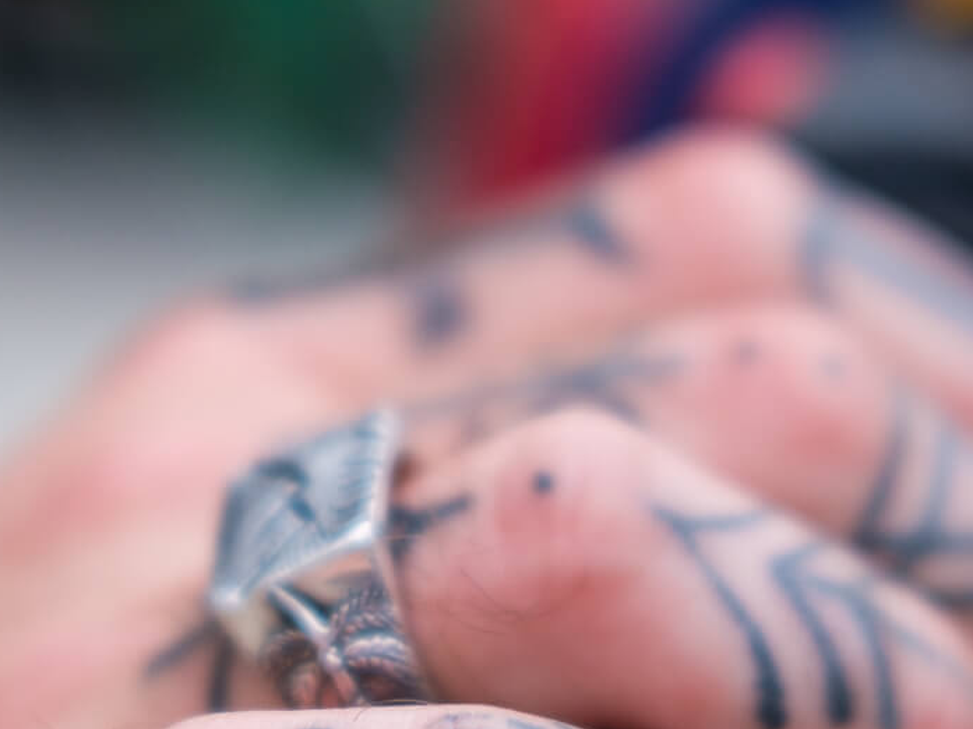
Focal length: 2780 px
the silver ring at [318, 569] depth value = 0.228 m.
